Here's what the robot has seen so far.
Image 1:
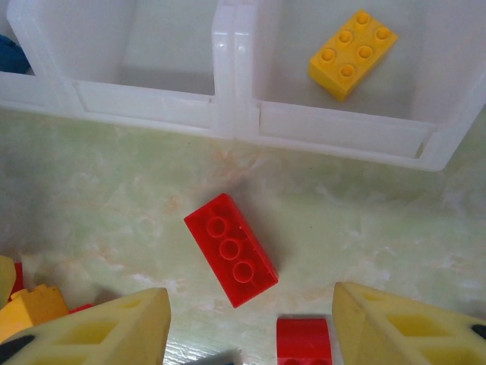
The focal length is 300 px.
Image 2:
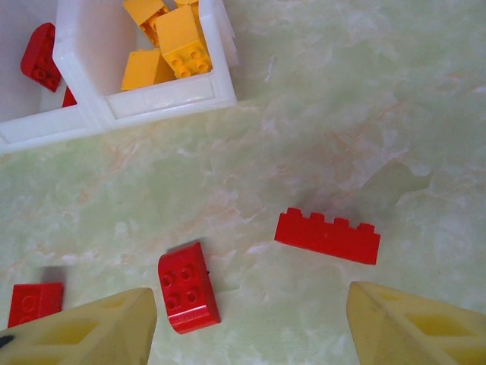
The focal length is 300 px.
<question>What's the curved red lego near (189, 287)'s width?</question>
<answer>3.7 cm.</answer>
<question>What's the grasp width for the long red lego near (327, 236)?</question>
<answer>2.1 cm.</answer>
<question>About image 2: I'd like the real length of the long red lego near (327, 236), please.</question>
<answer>6.4 cm.</answer>
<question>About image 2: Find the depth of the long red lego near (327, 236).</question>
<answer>18.8 cm.</answer>
